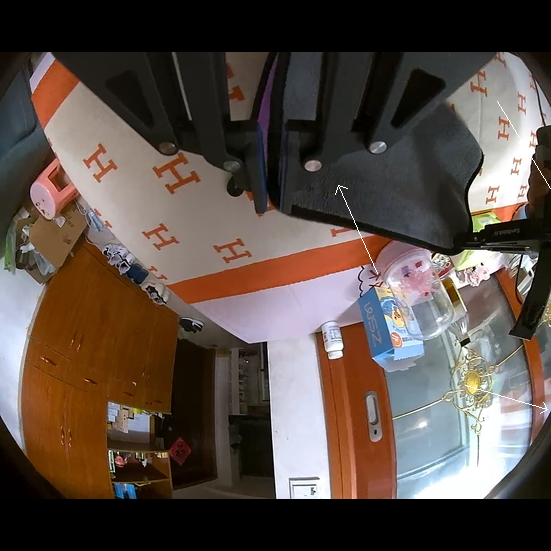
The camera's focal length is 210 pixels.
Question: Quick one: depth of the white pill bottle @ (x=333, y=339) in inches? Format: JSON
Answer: {"result_in": 20.8}

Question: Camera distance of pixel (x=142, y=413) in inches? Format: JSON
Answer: {"result_in": 47.0}

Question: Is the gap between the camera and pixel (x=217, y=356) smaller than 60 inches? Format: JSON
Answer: {"result": false}

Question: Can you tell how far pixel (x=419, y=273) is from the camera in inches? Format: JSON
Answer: {"result_in": 11.8}

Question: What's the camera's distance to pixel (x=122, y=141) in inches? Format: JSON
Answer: {"result_in": 6.7}

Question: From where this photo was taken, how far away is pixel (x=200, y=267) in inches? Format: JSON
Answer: {"result_in": 13.8}

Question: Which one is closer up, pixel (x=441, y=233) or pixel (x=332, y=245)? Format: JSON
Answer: {"result": "pixel (x=441, y=233)"}

